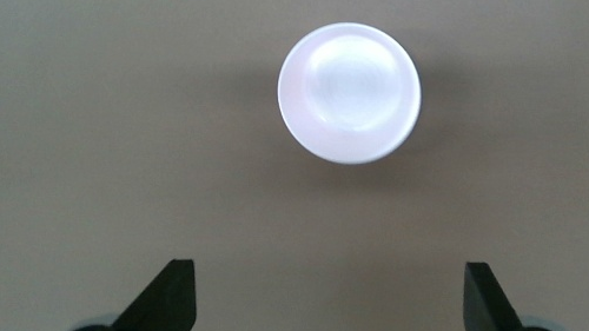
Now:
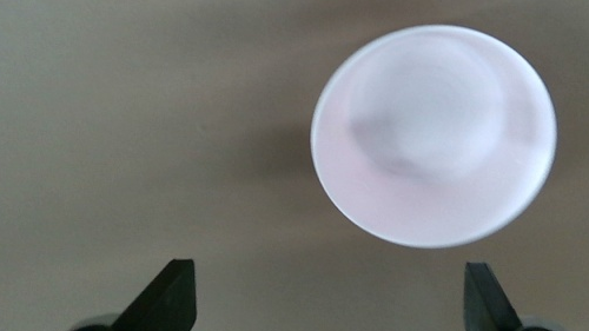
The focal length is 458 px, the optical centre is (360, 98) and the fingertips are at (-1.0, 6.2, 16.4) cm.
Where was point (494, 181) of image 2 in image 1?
[386, 130]
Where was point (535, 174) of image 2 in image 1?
[408, 122]
